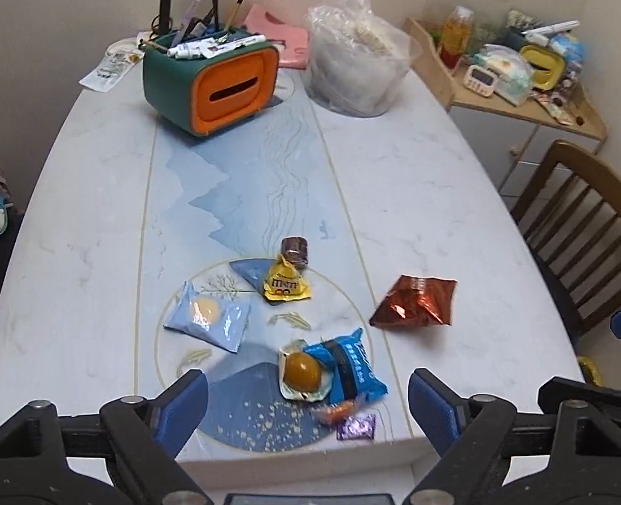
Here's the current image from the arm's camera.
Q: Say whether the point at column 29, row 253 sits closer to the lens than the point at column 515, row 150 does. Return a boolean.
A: true
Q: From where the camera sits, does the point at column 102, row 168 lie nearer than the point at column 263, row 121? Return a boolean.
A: true
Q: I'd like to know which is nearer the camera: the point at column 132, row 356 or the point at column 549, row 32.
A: the point at column 132, row 356
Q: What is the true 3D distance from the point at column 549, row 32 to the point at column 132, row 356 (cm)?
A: approx. 133.0 cm
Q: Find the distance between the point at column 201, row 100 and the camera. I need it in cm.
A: approx. 60.2 cm
